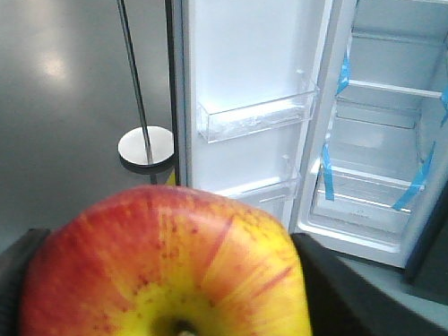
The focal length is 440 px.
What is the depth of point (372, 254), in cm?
150.3
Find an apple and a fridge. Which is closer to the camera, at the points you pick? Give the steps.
Apple: at (168, 283), depth ~ 9.0 cm
Fridge: at (314, 59), depth ~ 100.9 cm
Depths: 9.0 < 100.9
Closer to the camera: apple
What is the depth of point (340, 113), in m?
1.647
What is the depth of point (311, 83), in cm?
103.9
